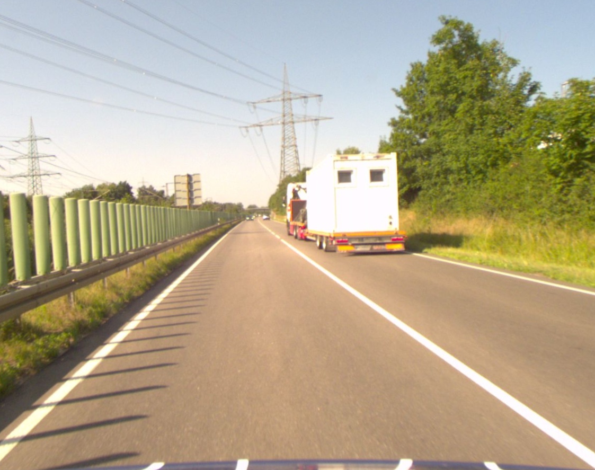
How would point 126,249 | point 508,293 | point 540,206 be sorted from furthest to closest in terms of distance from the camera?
point 540,206
point 126,249
point 508,293

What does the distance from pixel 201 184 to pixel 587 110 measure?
2863cm

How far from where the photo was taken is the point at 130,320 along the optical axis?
774 centimetres

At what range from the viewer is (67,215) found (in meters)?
8.05

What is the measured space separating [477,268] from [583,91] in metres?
7.94

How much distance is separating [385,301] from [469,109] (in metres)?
18.4

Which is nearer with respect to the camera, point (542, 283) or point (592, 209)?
point (542, 283)

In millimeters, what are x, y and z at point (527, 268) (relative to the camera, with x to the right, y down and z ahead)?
(5849, 864, 13378)

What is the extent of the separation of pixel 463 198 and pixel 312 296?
16673 millimetres

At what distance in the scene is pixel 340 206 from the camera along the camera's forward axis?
15957 mm

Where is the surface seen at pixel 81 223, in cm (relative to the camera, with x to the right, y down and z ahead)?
(-416, -20, 875)

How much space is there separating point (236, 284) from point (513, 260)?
29.4ft

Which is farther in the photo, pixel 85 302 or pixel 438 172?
pixel 438 172

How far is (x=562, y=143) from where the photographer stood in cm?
1716

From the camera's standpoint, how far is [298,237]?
3052cm

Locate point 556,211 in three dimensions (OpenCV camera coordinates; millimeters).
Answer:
(8411, -817, 17158)

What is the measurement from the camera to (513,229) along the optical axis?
19.6 meters

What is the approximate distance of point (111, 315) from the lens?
8032 millimetres

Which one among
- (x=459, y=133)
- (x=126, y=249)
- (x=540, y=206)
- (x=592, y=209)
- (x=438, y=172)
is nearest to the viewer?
(x=126, y=249)

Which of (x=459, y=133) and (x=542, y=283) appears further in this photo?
(x=459, y=133)

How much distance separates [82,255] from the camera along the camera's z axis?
881 cm

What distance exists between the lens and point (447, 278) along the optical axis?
1189 cm

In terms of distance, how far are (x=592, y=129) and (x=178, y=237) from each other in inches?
604
